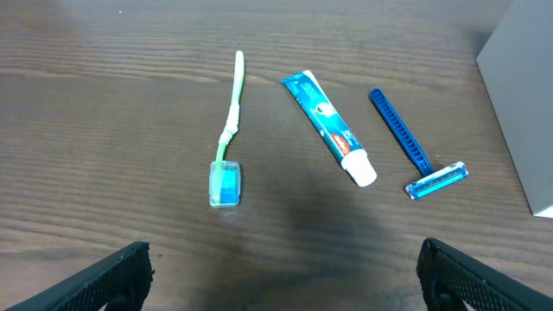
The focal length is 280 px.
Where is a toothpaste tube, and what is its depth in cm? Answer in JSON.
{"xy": [302, 85], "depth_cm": 26.9}
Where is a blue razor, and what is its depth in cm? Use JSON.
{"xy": [438, 180], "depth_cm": 21.4}
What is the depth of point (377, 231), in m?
0.204
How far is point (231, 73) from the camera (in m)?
0.308
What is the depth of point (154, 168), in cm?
24.0
